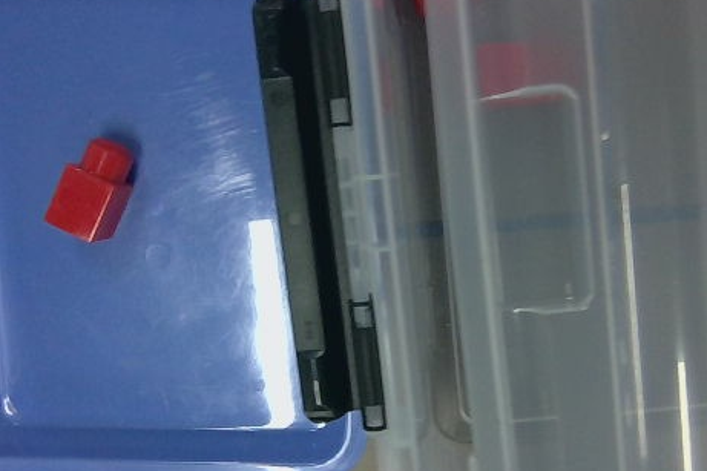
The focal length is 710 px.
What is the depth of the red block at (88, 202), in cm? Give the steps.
True size ≈ 6.0 cm
Opposite edges: (75, 235), (114, 142)
Size in the image = √((114 − 75)² + (235 − 142)²) = 101 px
Distance = focal length × true size ÷ size in the image = 710 × 6.0 ÷ 101 = 42.2 cm
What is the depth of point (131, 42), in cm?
42.9
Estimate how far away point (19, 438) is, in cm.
46.2
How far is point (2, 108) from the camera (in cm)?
43.6
